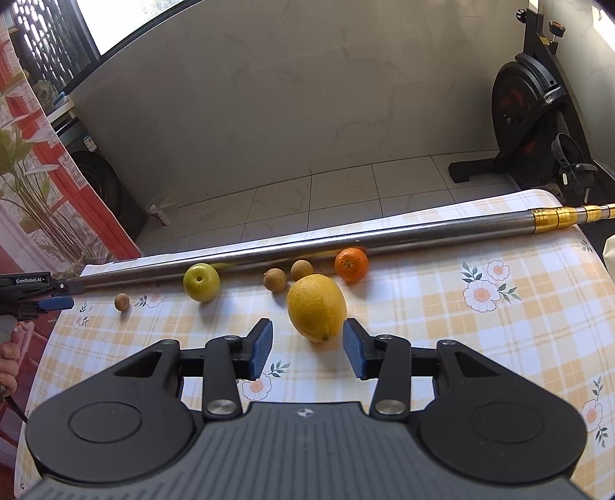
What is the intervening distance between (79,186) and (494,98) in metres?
1.590

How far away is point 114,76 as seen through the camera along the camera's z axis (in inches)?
38.12

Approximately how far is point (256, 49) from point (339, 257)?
1070 mm

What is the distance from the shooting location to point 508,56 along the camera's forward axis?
777mm

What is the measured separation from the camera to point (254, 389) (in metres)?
0.253

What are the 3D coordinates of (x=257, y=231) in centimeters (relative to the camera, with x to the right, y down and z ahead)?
(-20.6, -9.7, 122.6)

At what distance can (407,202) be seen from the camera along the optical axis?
1.075m

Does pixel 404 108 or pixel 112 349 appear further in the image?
pixel 404 108

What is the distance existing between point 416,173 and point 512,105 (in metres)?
0.542

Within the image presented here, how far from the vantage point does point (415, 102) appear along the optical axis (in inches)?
41.24

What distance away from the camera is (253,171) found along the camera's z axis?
1.388 metres

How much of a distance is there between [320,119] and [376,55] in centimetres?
38.0

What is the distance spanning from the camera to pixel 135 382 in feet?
0.193

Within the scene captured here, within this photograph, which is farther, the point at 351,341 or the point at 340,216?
the point at 340,216

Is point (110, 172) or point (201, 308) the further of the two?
point (110, 172)

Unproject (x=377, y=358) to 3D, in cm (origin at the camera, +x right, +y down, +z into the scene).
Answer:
(2.5, 3.6, 9.2)

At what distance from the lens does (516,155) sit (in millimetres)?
818
